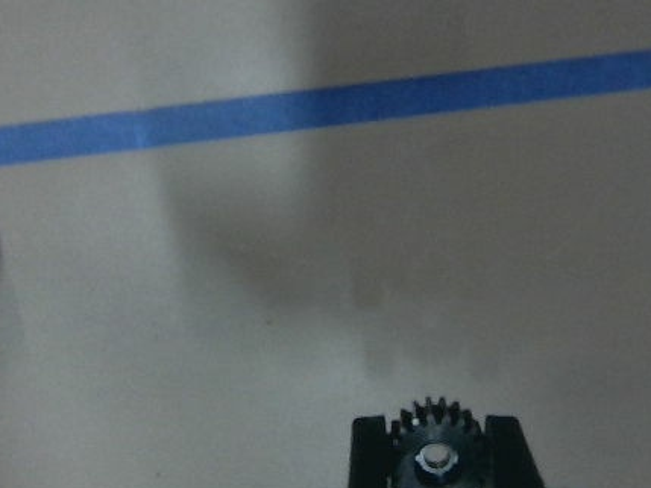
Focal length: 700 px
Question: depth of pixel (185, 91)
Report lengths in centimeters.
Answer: 17.5 cm

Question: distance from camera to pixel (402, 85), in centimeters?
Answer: 17.3 cm

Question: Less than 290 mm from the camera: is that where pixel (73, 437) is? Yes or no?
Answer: Yes

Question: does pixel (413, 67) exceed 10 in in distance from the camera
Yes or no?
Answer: No

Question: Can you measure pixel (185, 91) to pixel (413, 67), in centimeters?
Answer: 5.6 cm

